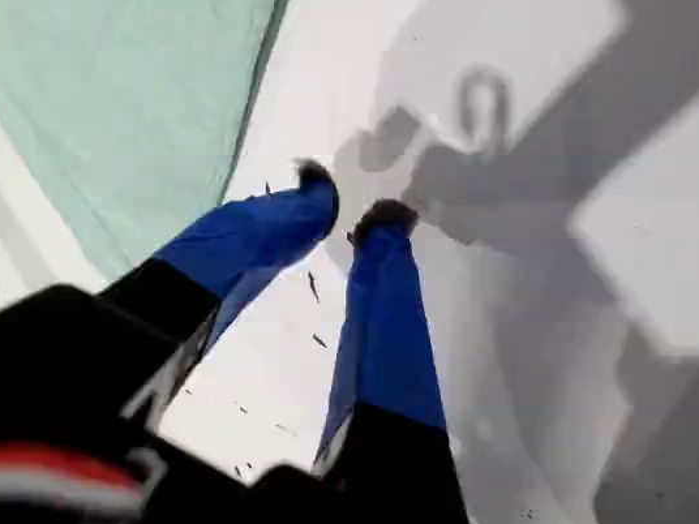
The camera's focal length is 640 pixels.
[request] Is the surface at (331,275) farther from the camera than the surface at (682,154), or is it the other way around?
[reply] Ranking the surface at (331,275) and the surface at (682,154) by depth, the farther comes out as the surface at (331,275).
[request] Could you check which is nearer to the camera, the surface at (431,198) or the surface at (565,128)?
[reply] When the surface at (431,198) and the surface at (565,128) are compared by distance to the camera, the closer is the surface at (565,128).
[request] Under 0.37 m from the camera, the surface at (479,349)? Return a boolean.
[reply] True
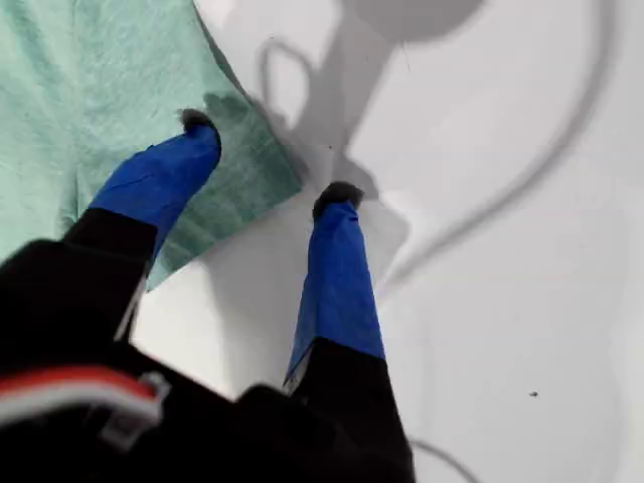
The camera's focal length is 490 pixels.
[request] Under 0.3 m from the camera, the surface at (218,60)? Return a boolean.
[reply] True
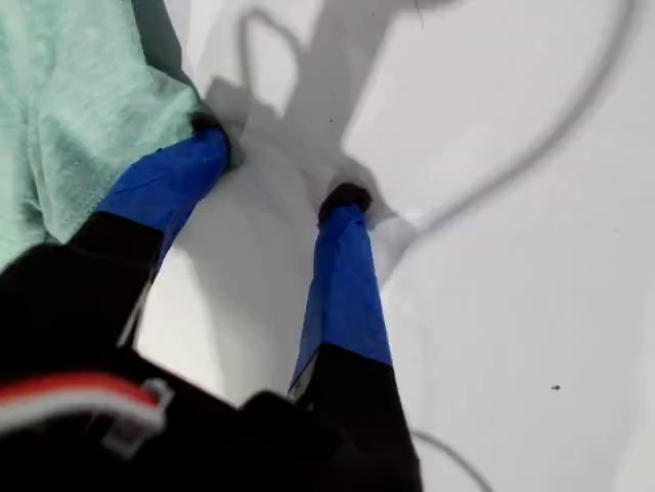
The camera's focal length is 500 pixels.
[request] Under 0.3 m from the camera, the surface at (151,92)? Return a boolean.
[reply] True
